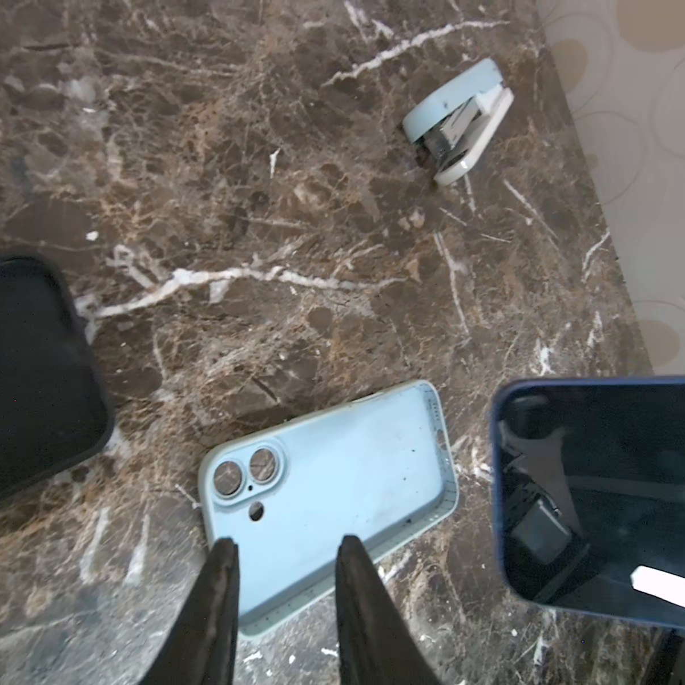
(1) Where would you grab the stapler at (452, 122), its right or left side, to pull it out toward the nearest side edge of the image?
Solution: Right
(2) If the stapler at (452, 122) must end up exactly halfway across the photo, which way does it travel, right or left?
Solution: Left
